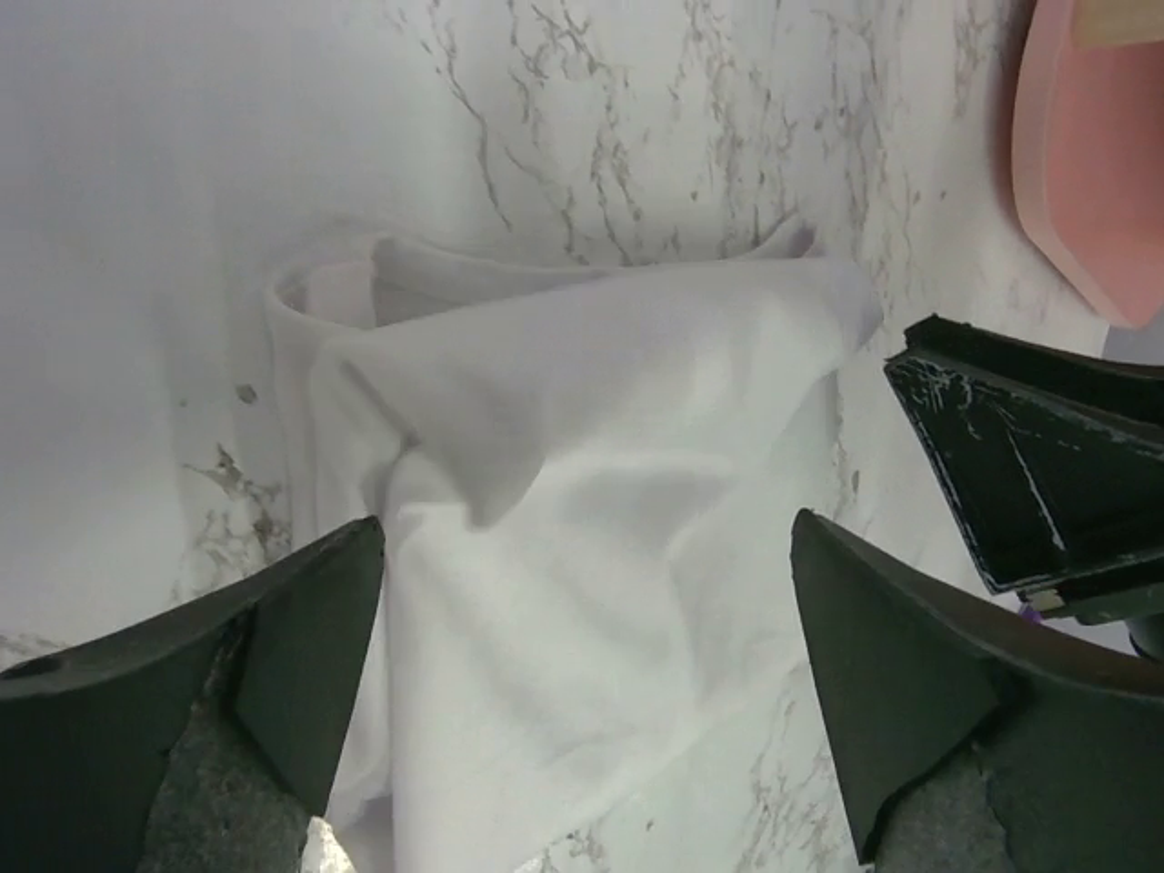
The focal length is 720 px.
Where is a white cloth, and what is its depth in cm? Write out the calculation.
Position in the image: (628, 564)
Edge pixels: (572, 270), (572, 826)
Size in the image = 826 - 270 = 556 px
True size ≈ 17.2 cm
Distance = focal length · true size / size in the image = 720 · 17.2 / 556 = 22.3 cm
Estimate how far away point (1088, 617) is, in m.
0.223
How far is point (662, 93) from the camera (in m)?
0.221
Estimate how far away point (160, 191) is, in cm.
14.3
